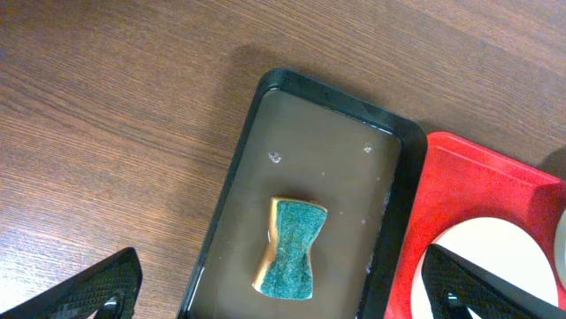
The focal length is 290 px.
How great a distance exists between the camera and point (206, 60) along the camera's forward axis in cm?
30.5

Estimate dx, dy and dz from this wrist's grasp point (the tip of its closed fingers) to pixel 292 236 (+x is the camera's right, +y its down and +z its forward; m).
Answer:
(0.008, 0.041, 0.190)

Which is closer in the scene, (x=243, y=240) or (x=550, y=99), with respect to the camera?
(x=243, y=240)

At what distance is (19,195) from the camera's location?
262 mm

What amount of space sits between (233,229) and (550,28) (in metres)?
0.504

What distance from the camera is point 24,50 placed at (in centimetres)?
27.4

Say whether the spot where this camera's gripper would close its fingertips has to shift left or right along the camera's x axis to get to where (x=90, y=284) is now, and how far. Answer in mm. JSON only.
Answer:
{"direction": "left", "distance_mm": 48}

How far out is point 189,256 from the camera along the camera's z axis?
284 mm

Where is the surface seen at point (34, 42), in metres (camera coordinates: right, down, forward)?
(-0.243, -0.115, 0.276)

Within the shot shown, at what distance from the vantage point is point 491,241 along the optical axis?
34.7 centimetres

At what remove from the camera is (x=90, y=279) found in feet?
0.235

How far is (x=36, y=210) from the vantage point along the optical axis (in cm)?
26.3

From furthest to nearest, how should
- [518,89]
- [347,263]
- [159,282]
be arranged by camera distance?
[518,89] → [347,263] → [159,282]

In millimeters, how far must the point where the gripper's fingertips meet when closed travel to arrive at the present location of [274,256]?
201

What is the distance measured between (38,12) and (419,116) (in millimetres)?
421

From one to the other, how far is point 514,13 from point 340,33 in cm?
25.8

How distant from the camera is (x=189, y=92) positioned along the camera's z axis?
11.77 inches

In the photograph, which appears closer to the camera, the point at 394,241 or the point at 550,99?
the point at 394,241

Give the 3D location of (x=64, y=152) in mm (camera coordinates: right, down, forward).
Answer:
(-211, -7, 272)

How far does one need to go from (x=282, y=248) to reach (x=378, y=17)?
0.964 ft

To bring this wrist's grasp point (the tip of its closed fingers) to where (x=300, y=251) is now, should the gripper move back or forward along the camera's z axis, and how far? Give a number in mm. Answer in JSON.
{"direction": "forward", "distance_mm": 190}

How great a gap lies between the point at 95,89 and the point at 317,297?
0.310 meters

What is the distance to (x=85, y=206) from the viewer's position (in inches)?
10.67

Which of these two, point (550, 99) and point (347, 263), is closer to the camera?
point (347, 263)

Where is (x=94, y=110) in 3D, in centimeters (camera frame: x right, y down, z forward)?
(-18.8, -4.9, 28.0)

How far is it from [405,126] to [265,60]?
0.551 feet

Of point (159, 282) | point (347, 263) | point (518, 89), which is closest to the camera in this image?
point (159, 282)
